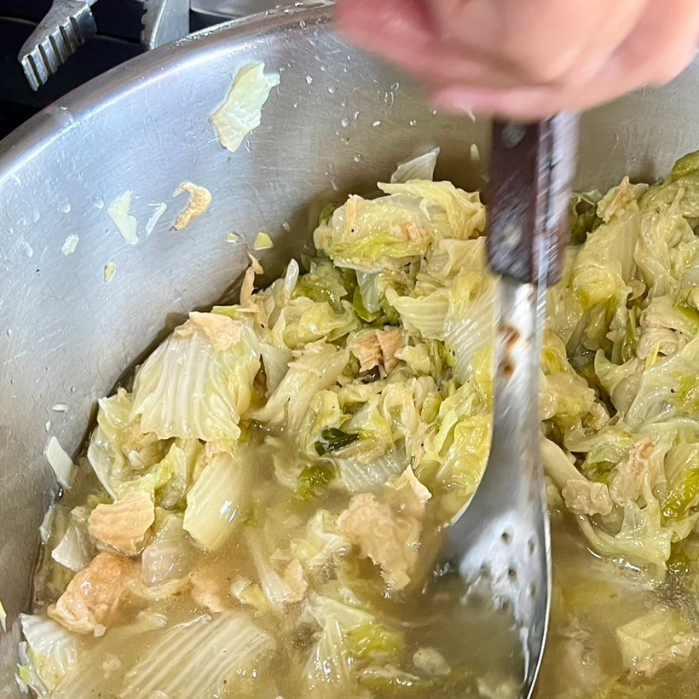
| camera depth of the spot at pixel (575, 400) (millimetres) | 580 |
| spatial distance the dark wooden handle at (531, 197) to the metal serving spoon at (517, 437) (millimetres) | 112 |
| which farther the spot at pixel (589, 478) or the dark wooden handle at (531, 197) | spot at pixel (589, 478) |
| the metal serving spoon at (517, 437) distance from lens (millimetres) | 507 |
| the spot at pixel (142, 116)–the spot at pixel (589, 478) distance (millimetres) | 227 |
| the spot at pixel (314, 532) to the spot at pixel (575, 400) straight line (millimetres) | 119 |
